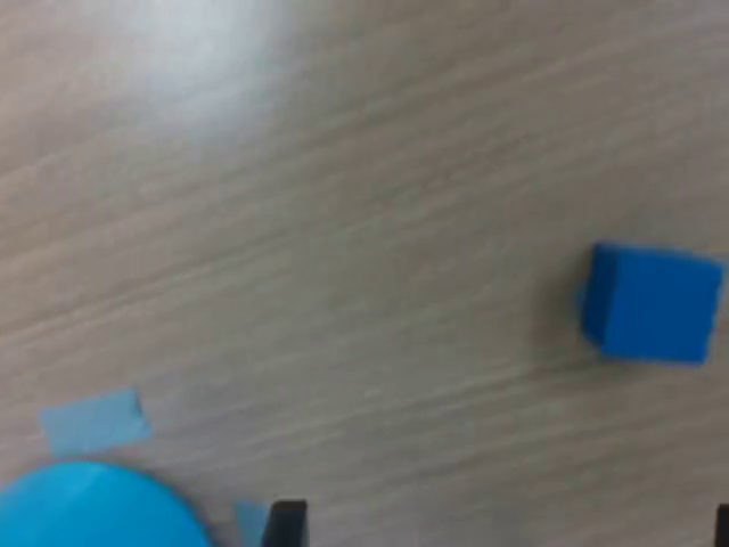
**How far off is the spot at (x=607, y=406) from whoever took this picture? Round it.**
20 centimetres

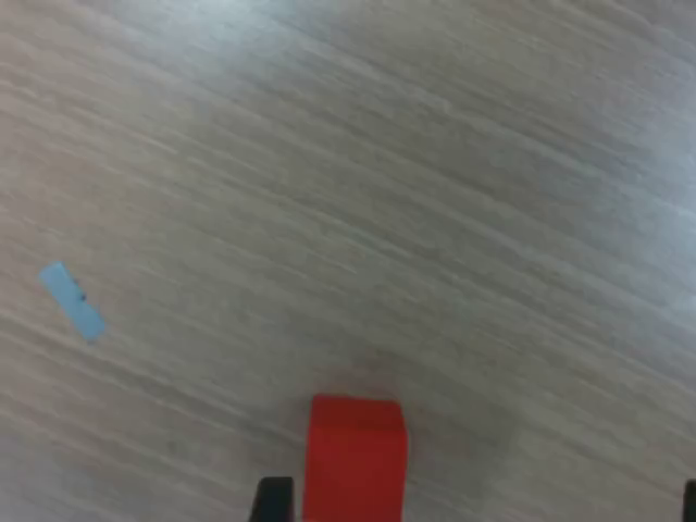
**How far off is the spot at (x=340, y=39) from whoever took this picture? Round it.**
18 centimetres

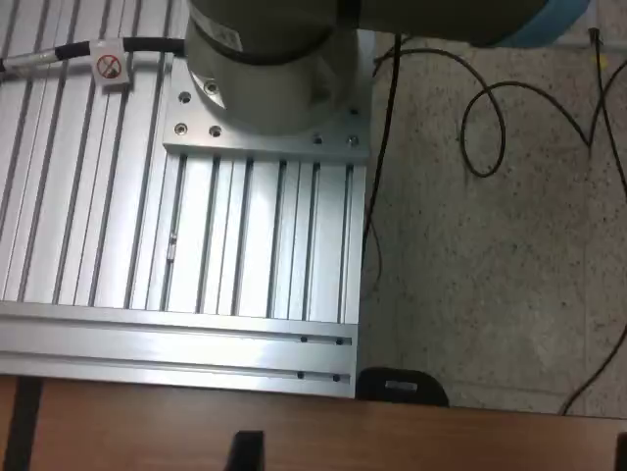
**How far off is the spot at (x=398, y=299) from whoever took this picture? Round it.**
131 centimetres

